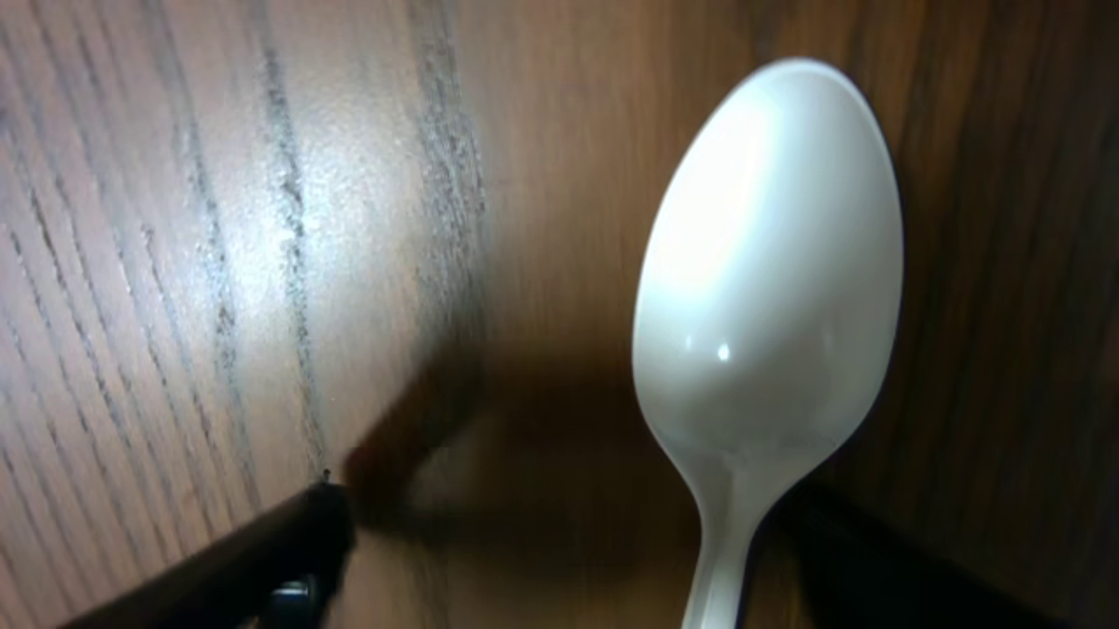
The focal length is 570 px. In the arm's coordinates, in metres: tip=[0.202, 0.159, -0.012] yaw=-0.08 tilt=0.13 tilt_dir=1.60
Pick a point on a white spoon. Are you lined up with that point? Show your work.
White spoon: pixel (771, 271)
Going straight down, the gripper lands at: (558, 507)
Offset right in the picture ≈ 0.030 m
Offset up in the picture ≈ 0.043 m
Picture right, in the arm's axes = (cos(yaw), sin(yaw)) = (cos(-0.08), sin(-0.08)) = (0.997, -0.080)
Picture up, in the arm's axes = (-sin(yaw), cos(yaw)) = (0.080, 0.997)
Move = offset right · picture right + offset up · picture up = 0.030 · (0.997, -0.080) + 0.043 · (0.080, 0.997) = (0.033, 0.040) m
New position = tip + move = (0.202, 0.159) + (0.033, 0.040) = (0.235, 0.199) m
Distance to move = √(0.033² + 0.040²) = 0.052 m
Lined up (within 0.02 m)? 0.052 ≥ 0.02, so no
